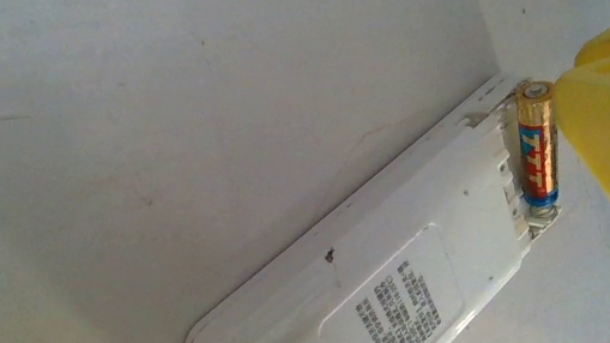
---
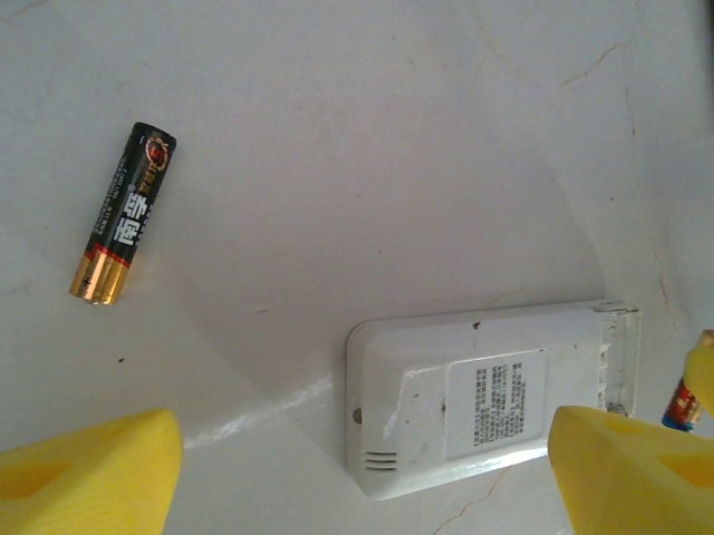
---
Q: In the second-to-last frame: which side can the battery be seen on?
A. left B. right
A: B
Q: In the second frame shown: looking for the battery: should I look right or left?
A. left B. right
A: A
